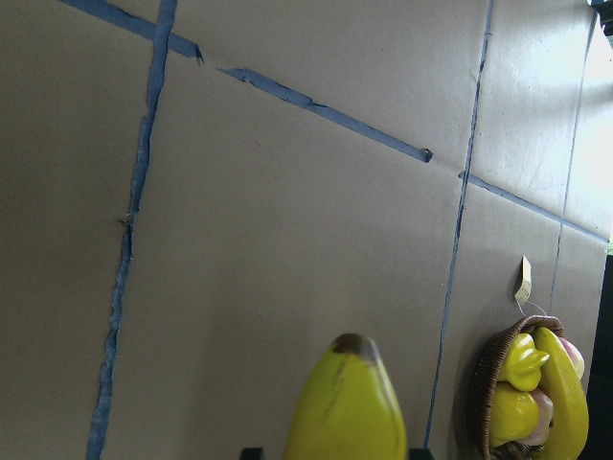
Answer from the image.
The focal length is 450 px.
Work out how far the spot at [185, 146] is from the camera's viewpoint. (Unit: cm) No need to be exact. 27cm
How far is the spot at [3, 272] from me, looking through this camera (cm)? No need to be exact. 21cm
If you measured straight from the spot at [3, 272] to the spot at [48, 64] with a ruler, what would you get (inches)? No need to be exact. 4in
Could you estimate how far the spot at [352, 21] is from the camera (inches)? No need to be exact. 15in
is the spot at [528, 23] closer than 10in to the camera no
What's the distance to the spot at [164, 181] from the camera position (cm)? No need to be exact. 27cm
